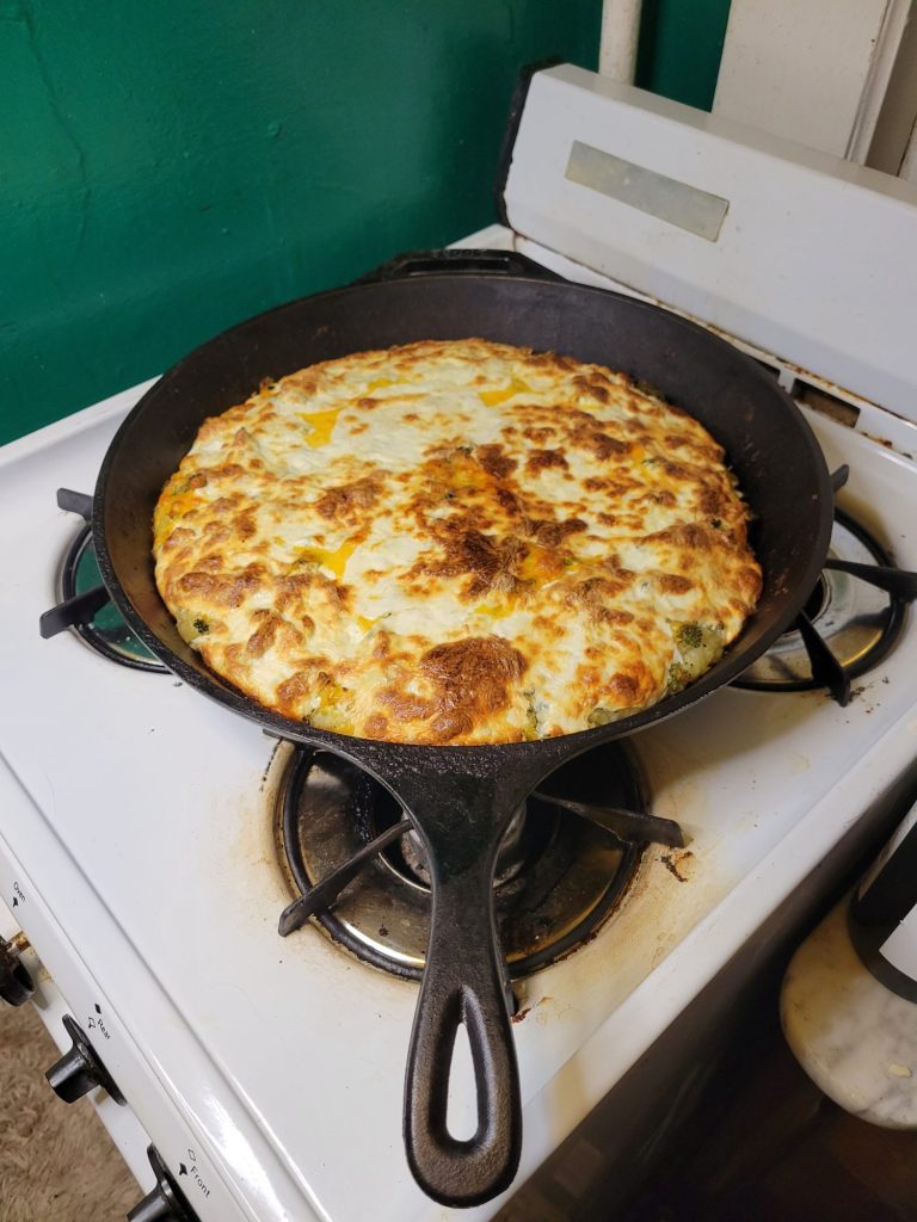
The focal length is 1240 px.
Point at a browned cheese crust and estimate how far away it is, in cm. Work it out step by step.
Pixel: (453, 545)
Edges: (154, 541), (751, 555)
Apparent span = √((751 - 154)² + (555 - 541)²) = 597 px
True span ≈ 28.1 cm
Depth = focal length · true span / apparent span = 1240 · 28.1 / 597 = 58.4 cm
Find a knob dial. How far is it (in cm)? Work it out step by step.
Pixel: (80, 1069)
Edges: (63, 1016), (88, 1092)
Apparent span = √((88 - 63)² + (1092 - 1016)²) = 80 px
True span ≈ 3.4 cm
Depth = focal length · true span / apparent span = 1240 · 3.4 / 80 = 52.7 cm
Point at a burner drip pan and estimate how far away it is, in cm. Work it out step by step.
Pixel: (399, 894)
Edges: (282, 857), (638, 864)
Apparent span = √((638 - 282)² + (864 - 857)²) = 356 px
True span ≈ 14.9 cm
Depth = focal length · true span / apparent span = 1240 · 14.9 / 356 = 51.9 cm
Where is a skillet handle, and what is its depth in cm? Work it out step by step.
Pixel: (488, 1037)
Edges: (461, 1204), (468, 864)
Apparent span = √((468 - 461)² + (1204 - 864)²) = 340 px
True span ≈ 10.8 cm
Depth = focal length · true span / apparent span = 1240 · 10.8 / 340 = 39.4 cm
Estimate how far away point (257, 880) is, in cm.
50.9
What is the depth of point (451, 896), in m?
0.421
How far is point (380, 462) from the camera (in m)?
0.632
